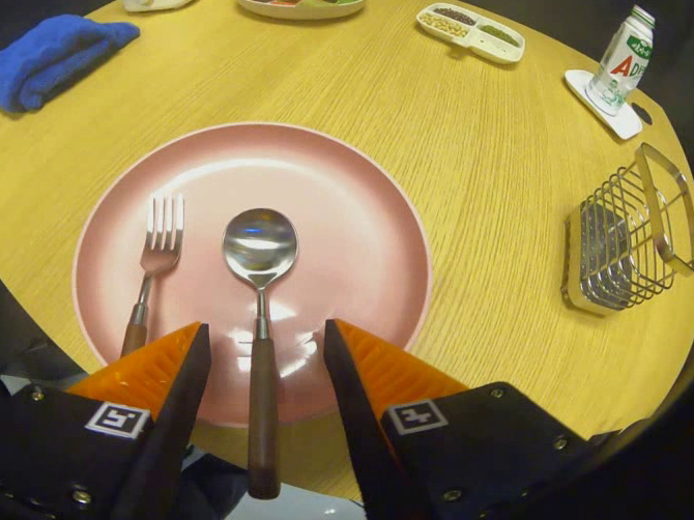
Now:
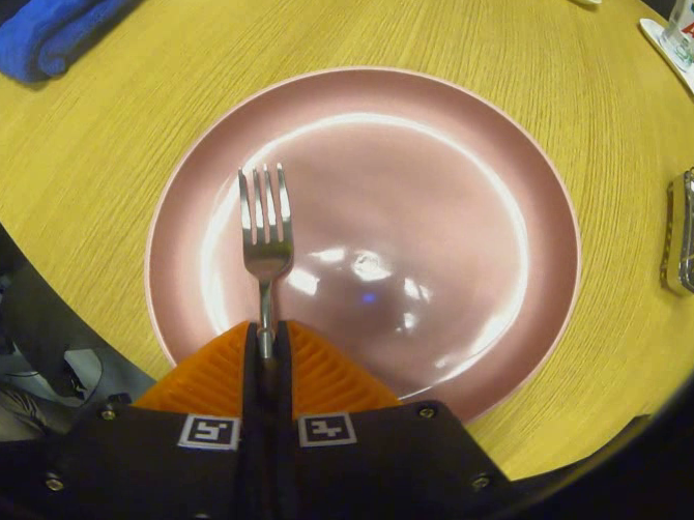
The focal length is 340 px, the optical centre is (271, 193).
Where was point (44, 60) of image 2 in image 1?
[24, 95]
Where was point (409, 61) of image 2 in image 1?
[311, 120]
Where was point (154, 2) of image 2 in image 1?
[123, 58]
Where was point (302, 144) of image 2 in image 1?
[209, 178]
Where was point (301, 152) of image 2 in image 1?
[207, 184]
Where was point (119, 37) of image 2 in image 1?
[89, 85]
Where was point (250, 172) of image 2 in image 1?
[166, 196]
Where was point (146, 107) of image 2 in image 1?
[100, 144]
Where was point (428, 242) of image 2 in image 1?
[298, 256]
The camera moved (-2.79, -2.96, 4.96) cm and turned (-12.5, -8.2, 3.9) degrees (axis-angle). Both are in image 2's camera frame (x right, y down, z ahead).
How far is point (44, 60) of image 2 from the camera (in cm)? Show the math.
Match in image 1: (24, 95)
Lens distortion: too large to triangulate
Depth by eye ≈ 22.9 cm
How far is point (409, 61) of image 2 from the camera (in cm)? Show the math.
Match in image 1: (311, 120)
Lens distortion: too large to triangulate
Depth by eye ≈ 19.6 cm
